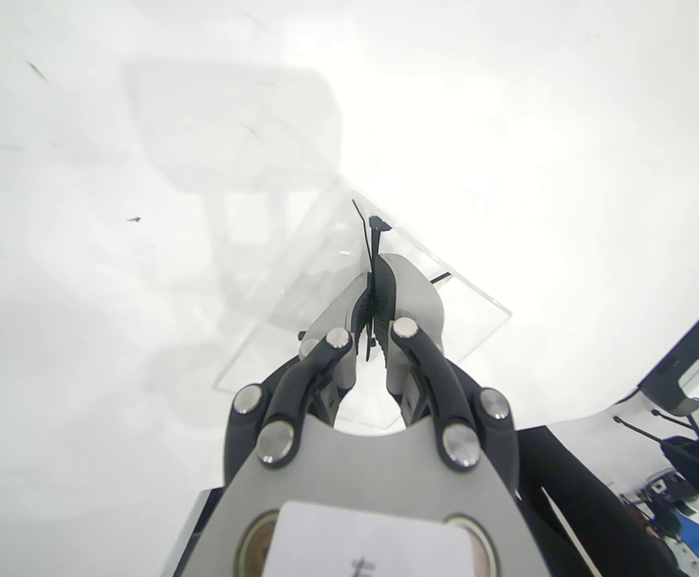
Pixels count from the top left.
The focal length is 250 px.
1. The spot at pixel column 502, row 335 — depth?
190 millimeters.
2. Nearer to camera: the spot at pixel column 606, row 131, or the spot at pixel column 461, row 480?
The spot at pixel column 461, row 480.
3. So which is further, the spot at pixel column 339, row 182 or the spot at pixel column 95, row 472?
The spot at pixel column 95, row 472.
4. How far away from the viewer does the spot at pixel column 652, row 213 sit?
158 millimeters.
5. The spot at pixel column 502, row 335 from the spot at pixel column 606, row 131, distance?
140 millimeters.
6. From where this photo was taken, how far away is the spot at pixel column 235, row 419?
66 millimeters.
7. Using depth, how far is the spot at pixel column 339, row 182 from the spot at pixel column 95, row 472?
258 millimeters.
